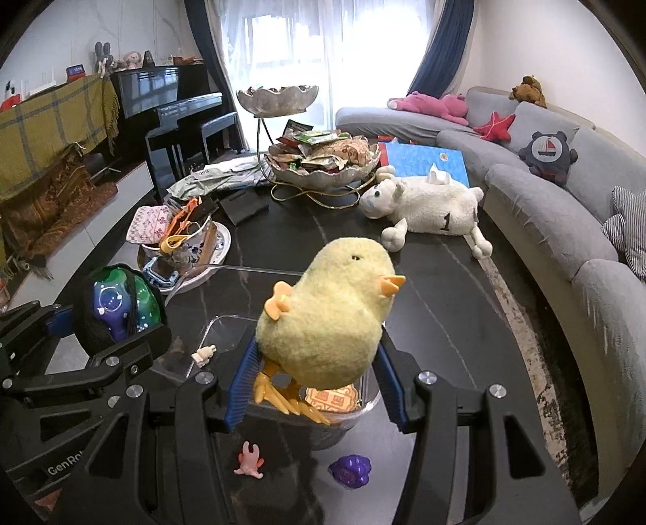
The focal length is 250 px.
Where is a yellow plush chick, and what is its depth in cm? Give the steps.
Location: (327, 315)
Edges: (264, 302), (377, 347)
Span in pixels = sqrt((377 - 264)^2 + (347 - 302)^2) = 122 px
Real span ≈ 4.8 cm
Distance from the camera = focal length * real span / span in pixels = 250 * 4.8 / 122 = 9.8 cm
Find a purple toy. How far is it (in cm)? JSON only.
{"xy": [350, 471], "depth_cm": 16.4}
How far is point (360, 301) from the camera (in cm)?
9.6
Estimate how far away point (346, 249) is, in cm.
10.7
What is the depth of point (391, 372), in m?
0.083
